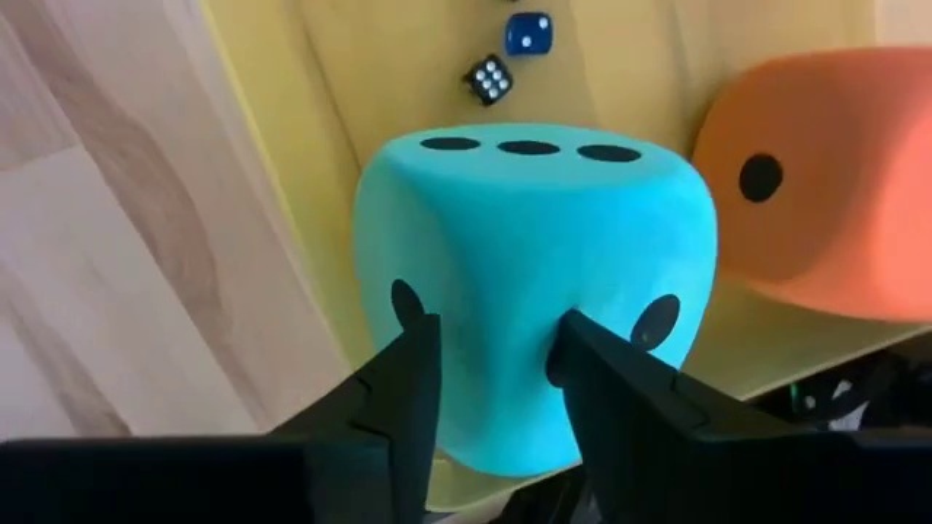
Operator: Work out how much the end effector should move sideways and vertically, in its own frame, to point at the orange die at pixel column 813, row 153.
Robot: right by 3.7 inches / up by 1.4 inches
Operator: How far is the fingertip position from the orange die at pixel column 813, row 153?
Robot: about 4.4 inches
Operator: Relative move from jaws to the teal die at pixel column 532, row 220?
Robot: right by 0.1 inches / up by 1.1 inches / back by 0.1 inches
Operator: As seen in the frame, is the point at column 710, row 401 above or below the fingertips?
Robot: below
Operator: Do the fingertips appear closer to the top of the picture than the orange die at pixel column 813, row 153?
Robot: no
